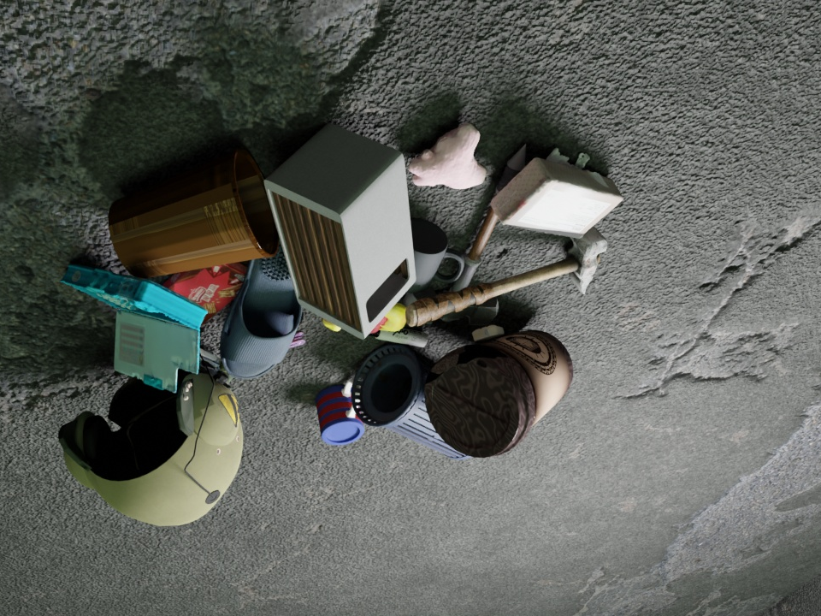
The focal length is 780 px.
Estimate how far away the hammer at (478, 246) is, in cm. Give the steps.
Edges: (526, 146), (407, 306)
Physical size parallel to the image plane ~ 28.4 cm
Apparent size = sqrt((526 - 407)**2 + (306 - 146)**2) = 199 px
Depth = focal length * physical size / apparent size = 780 * 28.4 / 199 = 111.3 cm
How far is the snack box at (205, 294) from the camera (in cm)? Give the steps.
Edges: (162, 284), (247, 268)
Physical size parallel to the image plane ~ 12.1 cm
Apparent size = sqrt((247 - 162)**2 + (284 - 268)**2) = 86 px
Depth = focal length * physical size / apparent size = 780 * 12.1 / 86 = 109.7 cm
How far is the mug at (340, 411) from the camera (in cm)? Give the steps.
Edges: (321, 390), (349, 444)
Physical size parallel to the image plane ~ 10.5 cm
Apparent size = sqrt((349 - 321)**2 + (444 - 390)**2) = 61 px
Depth = focal length * physical size / apparent size = 780 * 10.5 / 61 = 134.3 cm
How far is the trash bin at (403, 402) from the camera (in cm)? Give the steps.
Edges: (397, 344), (447, 456)
Physical size parallel to the image plane ~ 21.0 cm
Apparent size = sqrt((447 - 397)**2 + (456 - 344)**2) = 123 px
Depth = focal length * physical size / apparent size = 780 * 21.0 / 123 = 133.2 cm
